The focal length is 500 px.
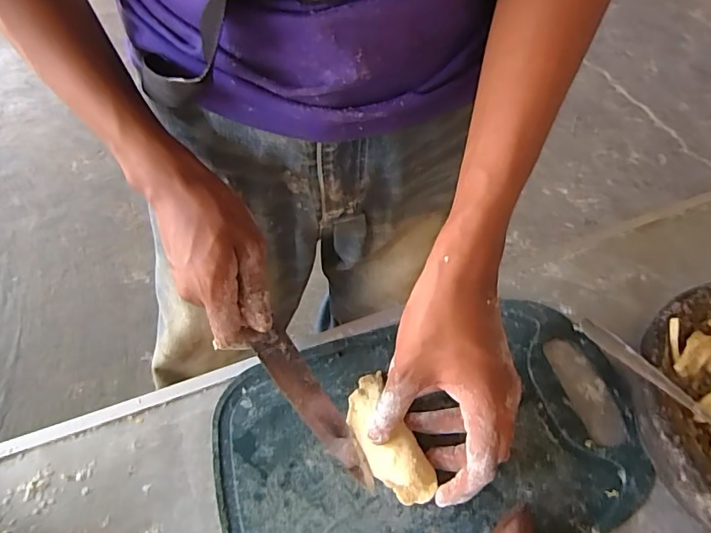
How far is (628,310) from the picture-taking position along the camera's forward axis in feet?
1.38

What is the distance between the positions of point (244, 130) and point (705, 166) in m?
1.74

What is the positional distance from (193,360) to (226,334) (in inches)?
10.79

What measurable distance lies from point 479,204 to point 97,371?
1065 millimetres

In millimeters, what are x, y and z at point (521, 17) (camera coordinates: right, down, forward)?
(99, -149, 296)

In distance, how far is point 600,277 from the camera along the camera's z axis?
0.44 meters

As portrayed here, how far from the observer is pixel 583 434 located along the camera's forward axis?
35.7 cm

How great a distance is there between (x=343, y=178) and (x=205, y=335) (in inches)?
10.36

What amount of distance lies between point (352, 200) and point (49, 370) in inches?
38.69

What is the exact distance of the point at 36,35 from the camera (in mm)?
318

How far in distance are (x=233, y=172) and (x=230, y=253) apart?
8.5cm

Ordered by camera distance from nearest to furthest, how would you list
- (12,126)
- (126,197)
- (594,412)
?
(594,412) → (126,197) → (12,126)

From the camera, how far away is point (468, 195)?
11.81 inches

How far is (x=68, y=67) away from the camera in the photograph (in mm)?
326

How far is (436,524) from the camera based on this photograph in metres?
0.32

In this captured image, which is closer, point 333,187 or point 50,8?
point 50,8

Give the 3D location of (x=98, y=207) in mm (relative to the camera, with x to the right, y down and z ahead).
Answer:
(-715, -163, 1381)

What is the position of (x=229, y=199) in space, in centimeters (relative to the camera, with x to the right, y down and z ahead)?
(-9.0, -4.8, 35.5)

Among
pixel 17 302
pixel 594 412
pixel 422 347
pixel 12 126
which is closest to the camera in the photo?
pixel 422 347

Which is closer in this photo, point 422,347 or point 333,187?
point 422,347

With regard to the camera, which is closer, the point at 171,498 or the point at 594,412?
the point at 171,498

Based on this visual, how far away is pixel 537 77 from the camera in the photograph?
0.959 ft

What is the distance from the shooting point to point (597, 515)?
0.33 m
